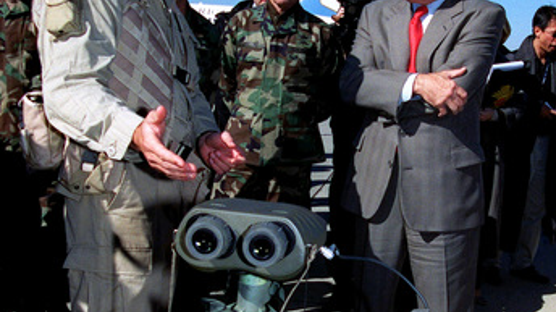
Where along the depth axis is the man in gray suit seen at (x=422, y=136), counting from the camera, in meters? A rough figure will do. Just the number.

2.8

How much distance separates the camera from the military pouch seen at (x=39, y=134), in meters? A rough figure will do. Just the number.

2.5

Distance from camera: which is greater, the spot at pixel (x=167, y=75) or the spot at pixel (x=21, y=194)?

spot at pixel (x=21, y=194)

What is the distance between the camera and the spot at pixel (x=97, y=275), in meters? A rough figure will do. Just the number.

2.3

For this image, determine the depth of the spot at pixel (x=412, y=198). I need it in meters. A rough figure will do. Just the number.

2.8

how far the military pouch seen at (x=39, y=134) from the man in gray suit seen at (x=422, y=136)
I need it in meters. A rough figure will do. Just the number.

1.1

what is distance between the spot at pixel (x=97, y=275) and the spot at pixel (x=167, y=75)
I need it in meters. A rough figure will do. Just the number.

0.6

